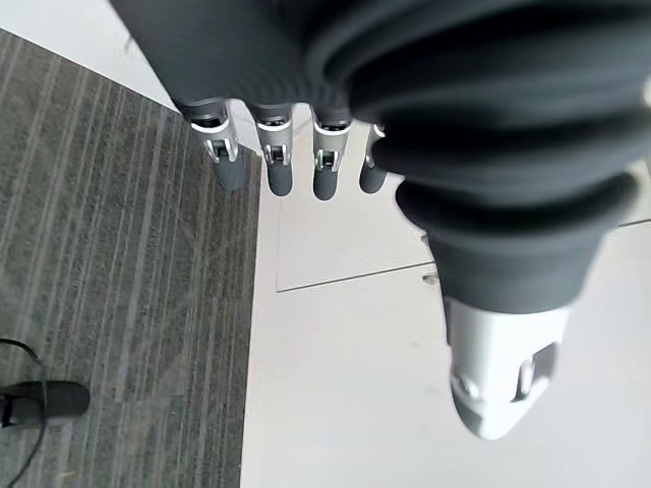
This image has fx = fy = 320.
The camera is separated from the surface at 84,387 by 518 mm.
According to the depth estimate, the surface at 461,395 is 79 mm from the camera.
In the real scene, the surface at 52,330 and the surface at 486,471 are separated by 654 mm, point to point.
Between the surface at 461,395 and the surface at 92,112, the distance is 783 mm.
